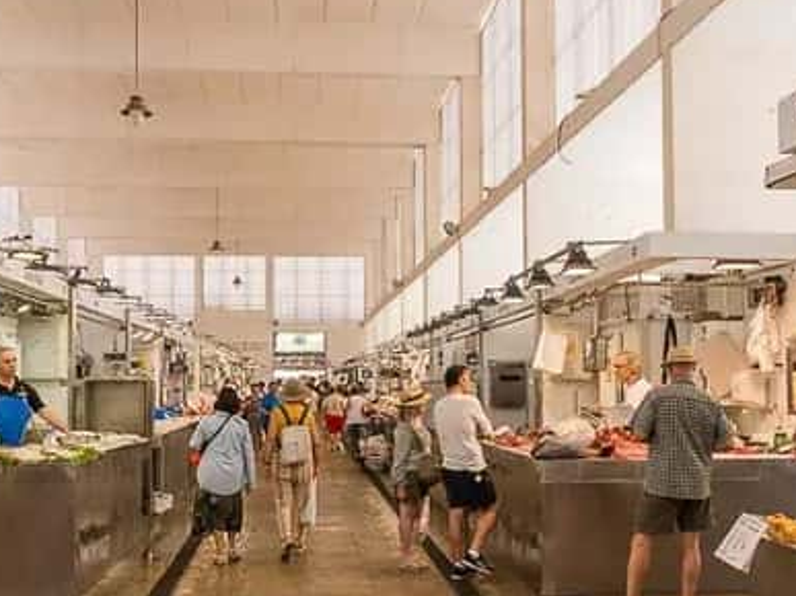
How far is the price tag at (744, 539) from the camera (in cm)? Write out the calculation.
Edges: (759, 515), (732, 569)
Actual span ≈ 22.8 cm
Span in pixels = √((759 - 732)² + (569 - 515)²) = 60 px
Focal length ≈ 1060 px
Depth = focal length × actual span / span in pixels = 1060 × 22.8 / 60 = 402.8 cm
